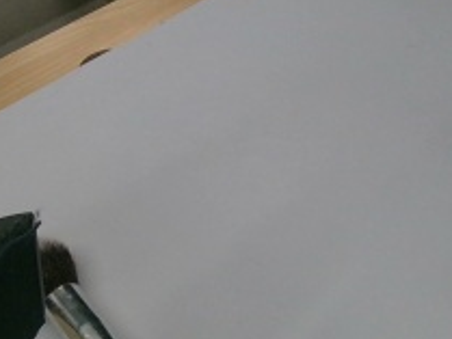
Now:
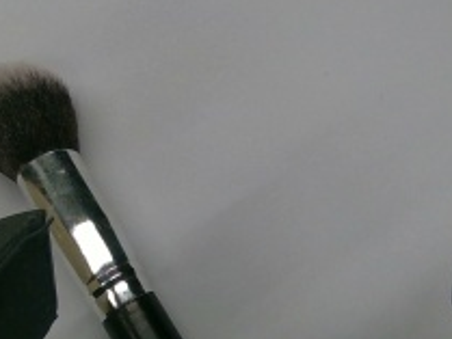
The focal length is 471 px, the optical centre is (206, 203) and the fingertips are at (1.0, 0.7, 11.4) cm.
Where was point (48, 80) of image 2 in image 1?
[55, 245]
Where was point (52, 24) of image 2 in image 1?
[54, 211]
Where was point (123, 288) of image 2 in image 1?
out of view
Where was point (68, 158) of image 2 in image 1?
[72, 288]
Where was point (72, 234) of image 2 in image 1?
[79, 331]
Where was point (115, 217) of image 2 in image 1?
[105, 319]
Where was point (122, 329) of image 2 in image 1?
out of view
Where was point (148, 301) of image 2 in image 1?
out of view
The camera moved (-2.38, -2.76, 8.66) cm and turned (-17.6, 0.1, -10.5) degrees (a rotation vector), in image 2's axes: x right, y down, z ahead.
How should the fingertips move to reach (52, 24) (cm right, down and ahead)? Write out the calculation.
In image 1: (54, 211)
Lens distortion: small
Without the rotation = (54, 211) rotated by (17.6, -0.1, 10.5) degrees = (60, 33)
Disparity in y = 33 - 24 = 9 px, too small to triangulate
Estimated depth ~ 18.0 cm
Right of the camera = (x - centre x) * depth / focal length = (52 - 206) * 18.0 / 471 = -5.9 cm
Down from the camera = (y - centre y) * depth / focal length = (24 - 203) * 18.0 / 471 = -6.8 cm
From the fingertips = (right, down, depth) - fingertips = (-5.9, -6.8, 18.0) - (1.0, 0.7, 11.4) = (-6.9, -7.5, 6.6) cm
Between the fingers? no
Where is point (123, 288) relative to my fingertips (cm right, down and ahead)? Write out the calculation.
In image 1: out of view, so can't triangulate
Estimated depth ~ 12.8 cm
Right of the camera = (x - centre x) * depth / focal length = (123 - 206) * 12.8 / 471 = -2.3 cm
Down from the camera = (y - centre y) * depth / focal length = (288 - 203) * 12.8 / 471 = 2.3 cm
From the fingertips = (right, down, depth) - fingertips = (-2.3, 2.3, 12.8) - (1.0, 0.7, 11.4) = (-3.3, 1.6, 1.4) cm
Between the fingers? no
